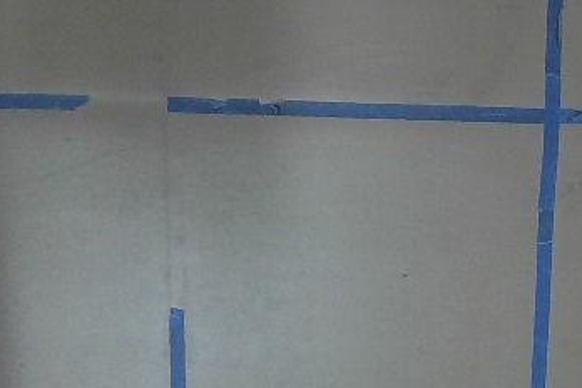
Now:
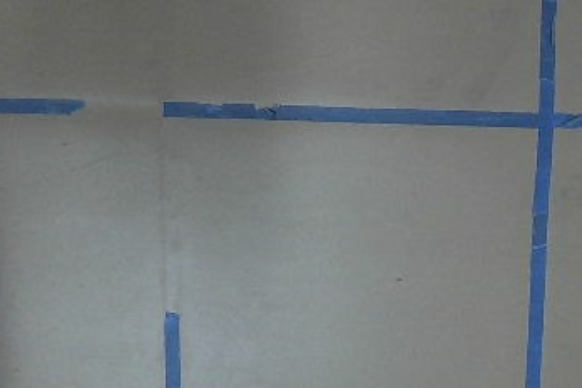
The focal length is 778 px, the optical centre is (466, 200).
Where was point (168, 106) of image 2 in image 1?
[172, 101]
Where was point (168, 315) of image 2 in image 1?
[173, 311]
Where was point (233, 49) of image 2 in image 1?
[237, 44]
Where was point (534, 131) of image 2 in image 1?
[540, 127]
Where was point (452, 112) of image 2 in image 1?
[457, 108]
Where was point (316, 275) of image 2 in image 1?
[321, 271]
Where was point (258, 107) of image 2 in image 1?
[262, 103]
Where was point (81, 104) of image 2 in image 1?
[84, 100]
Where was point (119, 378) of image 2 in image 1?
[124, 375]
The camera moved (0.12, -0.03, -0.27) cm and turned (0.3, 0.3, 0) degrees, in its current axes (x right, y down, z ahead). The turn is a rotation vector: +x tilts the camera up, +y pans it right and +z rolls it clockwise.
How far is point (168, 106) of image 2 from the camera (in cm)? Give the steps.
In image 1: (172, 101)
Lens distortion: small
With the camera's turn undone = (172, 101) rotated by (-0.3, -0.3, 0) degrees = (168, 105)
Parallax in y = 105 - 106 = -1 px, too small to triangulate
Depth by eye ≈ 50.8 cm
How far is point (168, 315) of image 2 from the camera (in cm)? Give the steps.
In image 1: (173, 311)
Lens distortion: small
With the camera's turn undone = (173, 311) rotated by (-0.3, -0.3, 0) degrees = (168, 315)
Parallax in x = 168 - 168 = 0 px, too small to triangulate
Depth by eye ≈ 52.7 cm
